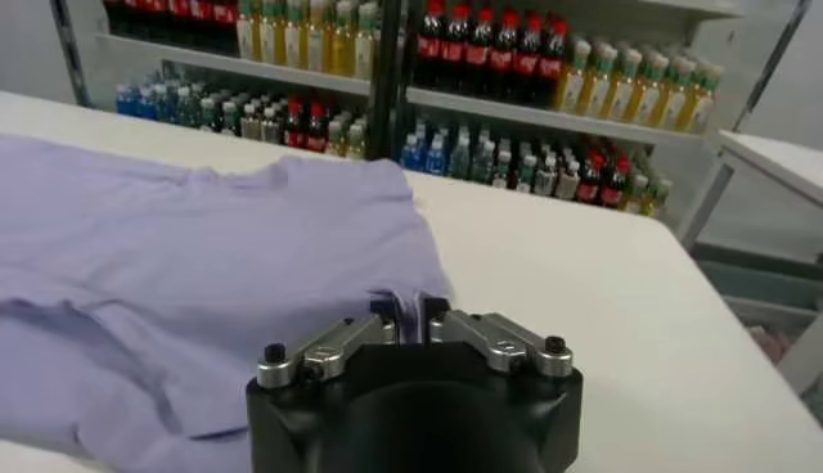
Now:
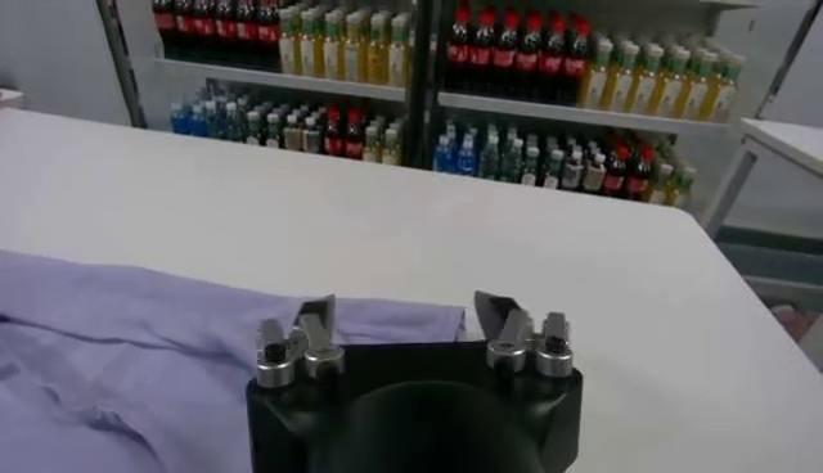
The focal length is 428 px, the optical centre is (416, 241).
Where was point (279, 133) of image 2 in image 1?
[236, 123]
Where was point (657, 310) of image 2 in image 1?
[624, 340]
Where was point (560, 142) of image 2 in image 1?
[533, 147]
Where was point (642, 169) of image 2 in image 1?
[616, 179]
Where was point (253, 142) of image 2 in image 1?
[207, 129]
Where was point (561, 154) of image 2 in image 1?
[534, 160]
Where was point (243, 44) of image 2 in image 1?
[197, 24]
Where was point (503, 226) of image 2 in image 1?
[447, 230]
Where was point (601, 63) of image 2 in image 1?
[578, 66]
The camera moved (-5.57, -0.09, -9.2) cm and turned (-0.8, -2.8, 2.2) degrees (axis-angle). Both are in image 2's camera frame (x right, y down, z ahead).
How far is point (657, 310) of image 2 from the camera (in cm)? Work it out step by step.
Match in image 1: (624, 340)
Lens distortion: small
Corrected for the turn = (624, 340) rotated by (0.8, 2.8, -2.2) degrees = (653, 328)
Parallax in y = 328 - 310 = 18 px
Pixels from centre = 328 - 241 = 87 px
Depth = (focal length × move down - pixels from centre × move ahead) / parallax = (428 × (-0.09) - 87 × (-9.2)) / 18 = (-38.52 - (-800.4)) / 18 = 761.88 / 18 = 42.3 cm
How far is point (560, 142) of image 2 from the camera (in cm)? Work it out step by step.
Match in image 1: (533, 147)
Lens distortion: small
Corrected for the turn = (533, 147) rotated by (0.8, 2.8, -2.2) degrees = (552, 134)
Parallax in x = 552 - 560 = -8 px, too small to triangulate
Estimated depth ≈ 155.4 cm
